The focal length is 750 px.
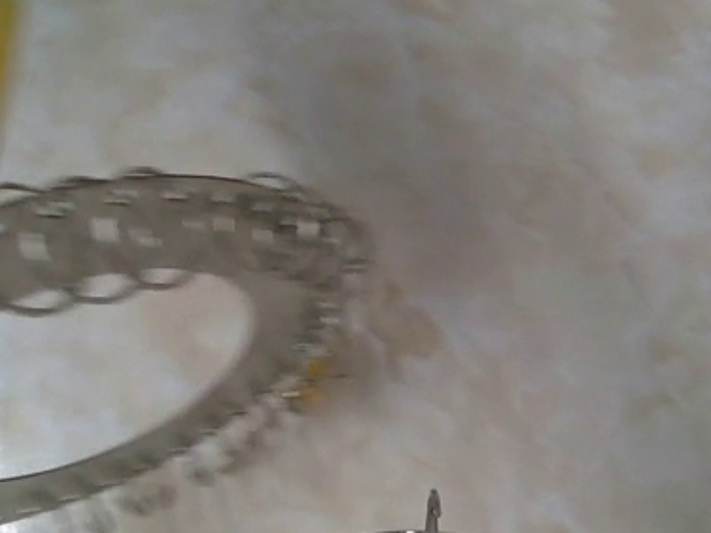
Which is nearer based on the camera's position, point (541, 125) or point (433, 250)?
point (433, 250)

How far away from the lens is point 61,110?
37.8 centimetres

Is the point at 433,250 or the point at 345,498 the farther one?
the point at 433,250

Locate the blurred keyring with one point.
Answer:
(108, 233)

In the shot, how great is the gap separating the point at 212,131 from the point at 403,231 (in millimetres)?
107

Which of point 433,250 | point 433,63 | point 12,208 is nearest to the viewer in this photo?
point 12,208

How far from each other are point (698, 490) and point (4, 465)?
26.5 centimetres

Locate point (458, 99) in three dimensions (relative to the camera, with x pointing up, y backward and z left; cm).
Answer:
(8.3, -37.1, -5.2)

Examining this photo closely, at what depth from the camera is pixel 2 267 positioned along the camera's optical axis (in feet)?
0.417

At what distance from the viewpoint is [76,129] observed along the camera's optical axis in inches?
14.62

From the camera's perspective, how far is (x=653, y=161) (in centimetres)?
34.7

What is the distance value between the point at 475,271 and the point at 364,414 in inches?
3.17

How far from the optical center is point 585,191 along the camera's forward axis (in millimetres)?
340

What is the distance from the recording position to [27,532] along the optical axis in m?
0.277

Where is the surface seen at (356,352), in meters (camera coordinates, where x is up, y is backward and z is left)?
(-0.035, -0.306, -0.001)

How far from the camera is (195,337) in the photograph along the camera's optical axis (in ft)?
1.027

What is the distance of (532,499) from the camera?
27.2 centimetres
